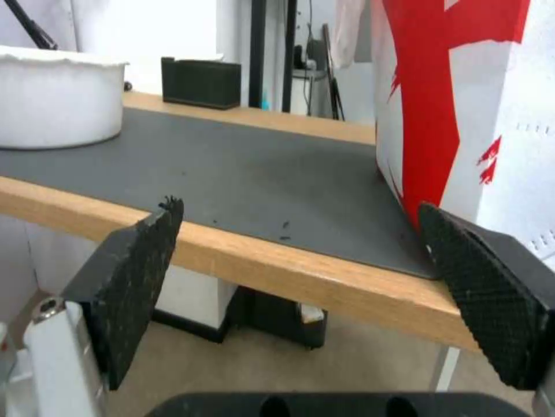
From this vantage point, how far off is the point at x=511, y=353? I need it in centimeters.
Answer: 7.6
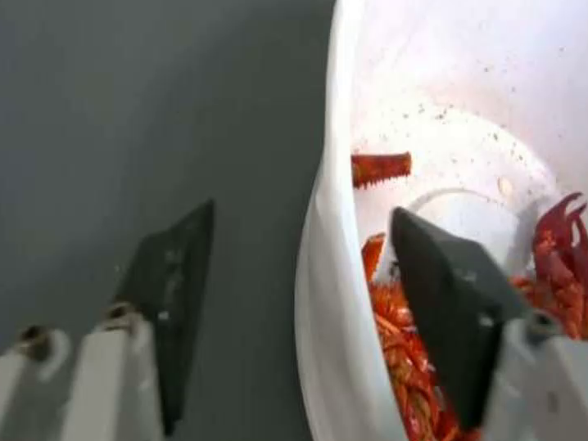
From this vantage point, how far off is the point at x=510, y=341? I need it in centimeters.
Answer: 8.2
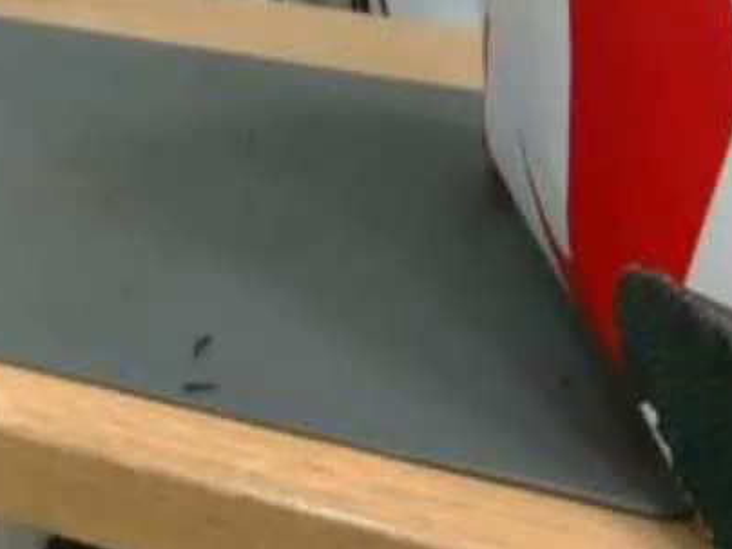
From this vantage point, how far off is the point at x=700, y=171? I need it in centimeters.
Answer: 24.8
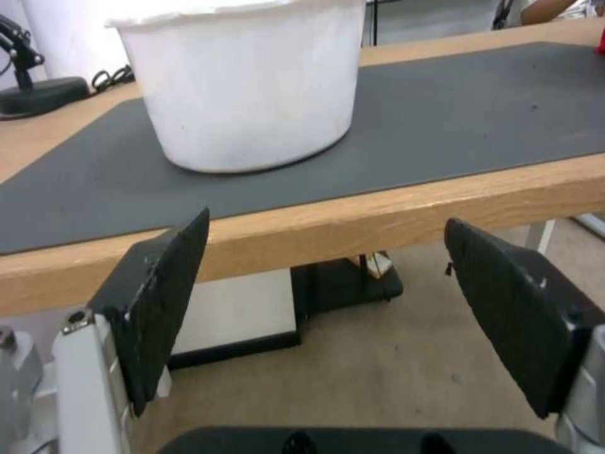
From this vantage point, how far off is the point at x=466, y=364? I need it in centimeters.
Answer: 102.4
